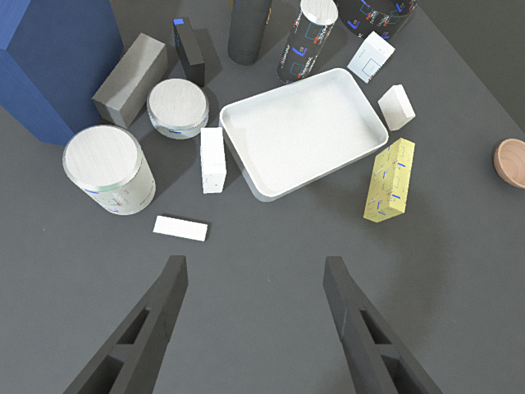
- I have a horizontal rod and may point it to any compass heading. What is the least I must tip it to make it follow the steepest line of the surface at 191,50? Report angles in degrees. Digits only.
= 0
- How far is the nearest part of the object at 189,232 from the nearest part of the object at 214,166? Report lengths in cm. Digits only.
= 5
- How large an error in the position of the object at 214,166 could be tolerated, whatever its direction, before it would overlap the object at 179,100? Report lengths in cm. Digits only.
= 3
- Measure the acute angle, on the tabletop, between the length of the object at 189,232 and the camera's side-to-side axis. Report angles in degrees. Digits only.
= 9
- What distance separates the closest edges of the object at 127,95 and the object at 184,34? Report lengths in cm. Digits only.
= 2
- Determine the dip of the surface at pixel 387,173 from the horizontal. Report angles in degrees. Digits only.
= 90
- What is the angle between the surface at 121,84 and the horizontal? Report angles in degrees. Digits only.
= 0
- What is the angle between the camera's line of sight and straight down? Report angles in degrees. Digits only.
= 21
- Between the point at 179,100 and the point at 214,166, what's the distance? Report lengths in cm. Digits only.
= 13
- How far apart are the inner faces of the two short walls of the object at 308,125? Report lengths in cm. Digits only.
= 24
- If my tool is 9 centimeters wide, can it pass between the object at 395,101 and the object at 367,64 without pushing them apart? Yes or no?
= No.
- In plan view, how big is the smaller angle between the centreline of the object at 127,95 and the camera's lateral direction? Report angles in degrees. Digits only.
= 68
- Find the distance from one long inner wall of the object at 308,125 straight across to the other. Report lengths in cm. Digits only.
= 15
